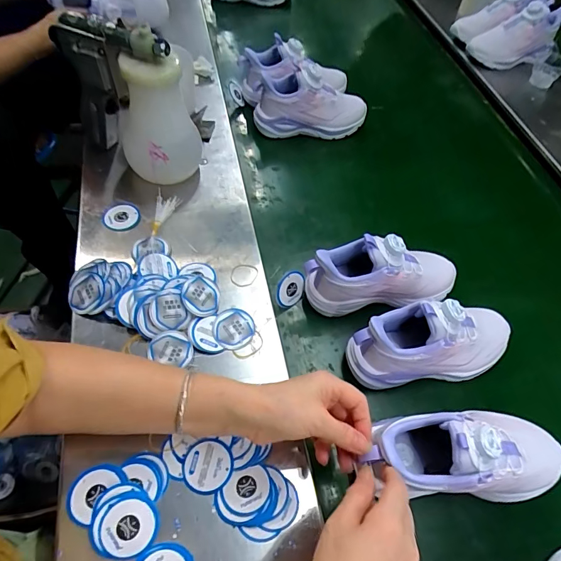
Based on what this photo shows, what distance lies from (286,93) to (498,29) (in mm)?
493

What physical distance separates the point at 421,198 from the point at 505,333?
269 millimetres

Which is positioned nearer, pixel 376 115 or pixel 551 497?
pixel 551 497

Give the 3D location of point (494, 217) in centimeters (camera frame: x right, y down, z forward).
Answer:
(35.3, -10.4, 65.1)

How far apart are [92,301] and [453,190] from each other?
58.1cm

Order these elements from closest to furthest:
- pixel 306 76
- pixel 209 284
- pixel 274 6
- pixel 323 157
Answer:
1. pixel 209 284
2. pixel 306 76
3. pixel 323 157
4. pixel 274 6

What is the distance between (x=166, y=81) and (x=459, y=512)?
580 millimetres

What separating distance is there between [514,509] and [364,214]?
1.387ft

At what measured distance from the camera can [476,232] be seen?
0.630 meters

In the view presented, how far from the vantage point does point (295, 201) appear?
24.99 inches

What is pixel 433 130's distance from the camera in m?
0.761

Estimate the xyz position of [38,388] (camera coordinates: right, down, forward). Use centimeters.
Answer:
(-19.7, 8.8, 32.6)

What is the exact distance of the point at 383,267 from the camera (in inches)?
18.28

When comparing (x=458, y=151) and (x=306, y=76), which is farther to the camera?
(x=458, y=151)

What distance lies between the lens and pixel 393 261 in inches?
18.50

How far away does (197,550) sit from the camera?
0.355 metres

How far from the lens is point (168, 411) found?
0.346 m

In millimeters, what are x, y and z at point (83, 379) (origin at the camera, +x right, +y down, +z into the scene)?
(-167, 84, 339)

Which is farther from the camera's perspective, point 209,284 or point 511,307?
point 511,307

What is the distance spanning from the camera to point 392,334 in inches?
19.17

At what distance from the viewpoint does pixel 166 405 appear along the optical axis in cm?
34.6

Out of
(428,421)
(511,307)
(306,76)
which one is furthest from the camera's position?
(306,76)
